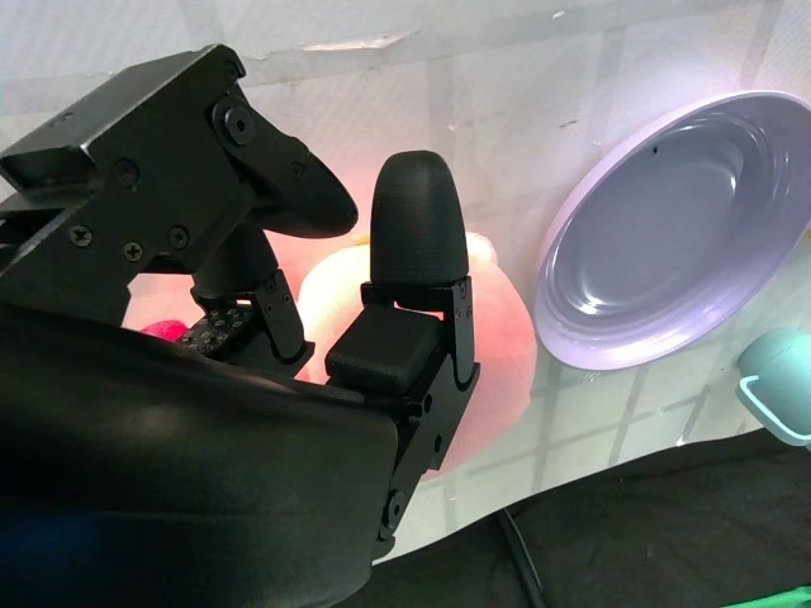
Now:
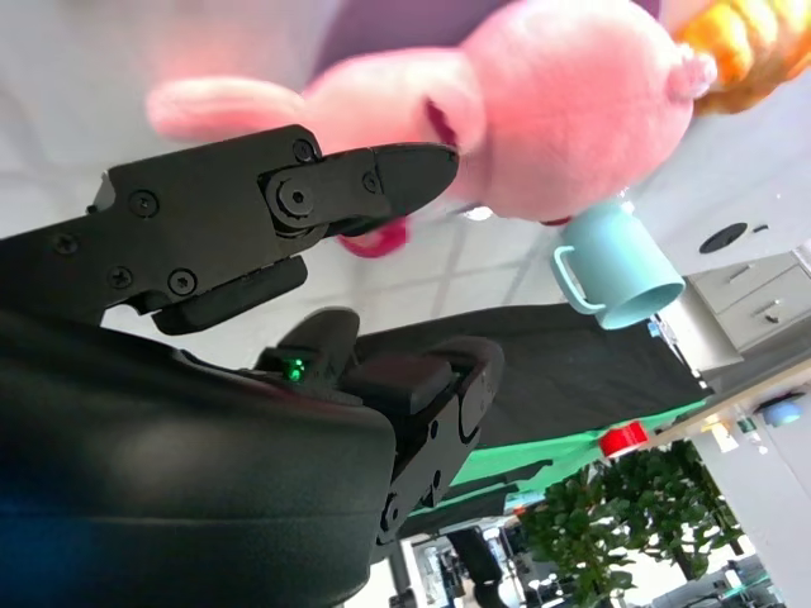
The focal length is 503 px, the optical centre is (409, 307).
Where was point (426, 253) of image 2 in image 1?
[605, 402]
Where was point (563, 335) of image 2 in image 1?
[730, 468]
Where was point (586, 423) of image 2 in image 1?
[794, 578]
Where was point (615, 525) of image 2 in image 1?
out of view
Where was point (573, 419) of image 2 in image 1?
[776, 571]
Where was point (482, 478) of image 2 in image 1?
out of view
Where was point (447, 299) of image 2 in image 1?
[624, 444]
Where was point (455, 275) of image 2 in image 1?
[632, 419]
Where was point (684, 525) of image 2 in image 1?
out of view
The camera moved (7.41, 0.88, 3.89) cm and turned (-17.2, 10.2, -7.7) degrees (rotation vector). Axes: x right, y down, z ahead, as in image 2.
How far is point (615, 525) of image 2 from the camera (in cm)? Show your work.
Match in image 1: out of view, so can't triangulate
Estimated depth ≈ 369.1 cm
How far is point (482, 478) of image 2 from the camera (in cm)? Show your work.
Match in image 1: out of view, so can't triangulate
Estimated depth ≈ 103.6 cm
